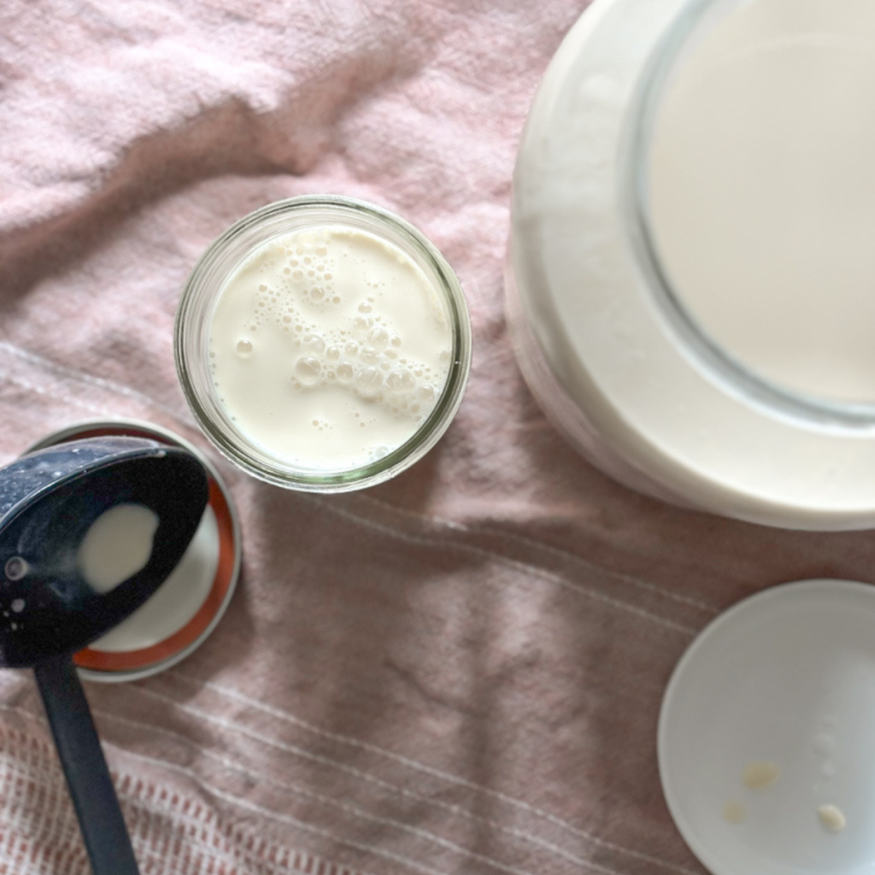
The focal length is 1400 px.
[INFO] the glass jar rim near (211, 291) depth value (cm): 40
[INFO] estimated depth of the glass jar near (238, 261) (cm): 40
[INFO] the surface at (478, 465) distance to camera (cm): 43
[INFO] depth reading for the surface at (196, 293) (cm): 39
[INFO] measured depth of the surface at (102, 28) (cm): 43
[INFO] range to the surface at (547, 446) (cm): 43
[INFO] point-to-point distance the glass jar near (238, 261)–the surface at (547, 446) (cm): 11
